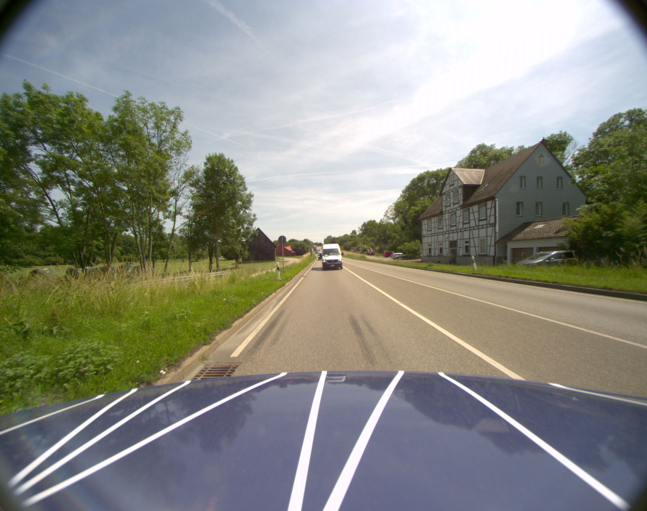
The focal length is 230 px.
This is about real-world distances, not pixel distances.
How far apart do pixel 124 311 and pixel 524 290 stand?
1263cm

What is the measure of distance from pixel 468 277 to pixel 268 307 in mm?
11694

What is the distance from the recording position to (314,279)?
1533 centimetres

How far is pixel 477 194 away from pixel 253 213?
1126 inches

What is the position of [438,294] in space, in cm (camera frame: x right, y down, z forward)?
(426, 136, 854)

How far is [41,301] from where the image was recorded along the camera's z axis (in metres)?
4.77

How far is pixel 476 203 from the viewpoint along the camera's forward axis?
2892cm

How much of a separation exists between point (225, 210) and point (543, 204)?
36.1 metres

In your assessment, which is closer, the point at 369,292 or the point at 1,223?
the point at 369,292

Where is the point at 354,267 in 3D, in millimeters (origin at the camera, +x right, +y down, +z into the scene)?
(3135, 1043, 24168)

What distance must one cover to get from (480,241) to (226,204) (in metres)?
30.3

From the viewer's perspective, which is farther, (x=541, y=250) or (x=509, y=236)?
(x=509, y=236)

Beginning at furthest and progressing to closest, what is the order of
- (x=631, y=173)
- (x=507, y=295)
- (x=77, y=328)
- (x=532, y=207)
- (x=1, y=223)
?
(x=532, y=207) → (x=631, y=173) → (x=1, y=223) → (x=507, y=295) → (x=77, y=328)

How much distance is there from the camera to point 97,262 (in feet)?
108

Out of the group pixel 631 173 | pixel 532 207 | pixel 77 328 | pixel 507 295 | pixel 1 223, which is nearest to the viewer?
pixel 77 328

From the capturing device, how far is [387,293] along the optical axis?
9.21 meters

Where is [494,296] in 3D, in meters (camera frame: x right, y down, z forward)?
(5.94, 1.33, 7.96)

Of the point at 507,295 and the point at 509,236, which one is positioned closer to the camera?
the point at 507,295

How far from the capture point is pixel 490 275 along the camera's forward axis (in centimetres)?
1183

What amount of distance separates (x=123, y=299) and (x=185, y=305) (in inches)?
63.8

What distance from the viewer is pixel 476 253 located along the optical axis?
29.2 meters

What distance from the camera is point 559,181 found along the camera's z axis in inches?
1064

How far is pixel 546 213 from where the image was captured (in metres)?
26.5
